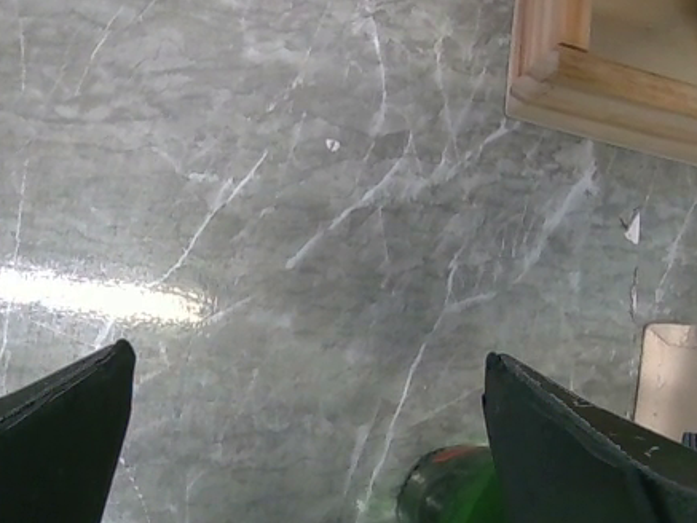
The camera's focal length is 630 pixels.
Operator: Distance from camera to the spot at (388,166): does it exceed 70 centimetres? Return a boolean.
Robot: false
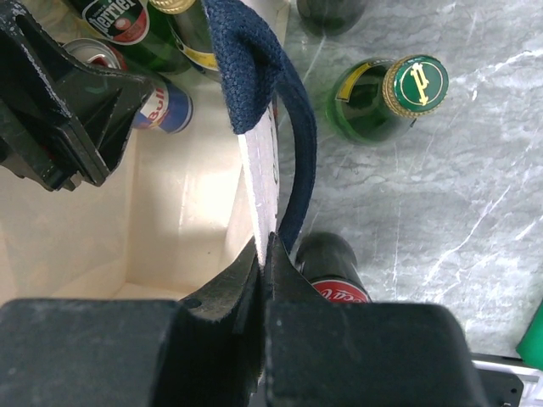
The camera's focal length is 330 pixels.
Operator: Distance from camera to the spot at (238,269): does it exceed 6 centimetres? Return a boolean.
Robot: true
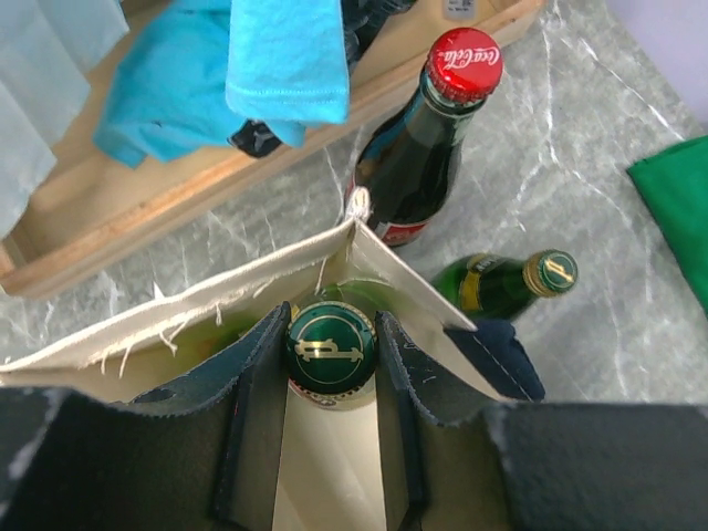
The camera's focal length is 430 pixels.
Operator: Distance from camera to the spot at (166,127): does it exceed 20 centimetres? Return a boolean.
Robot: true
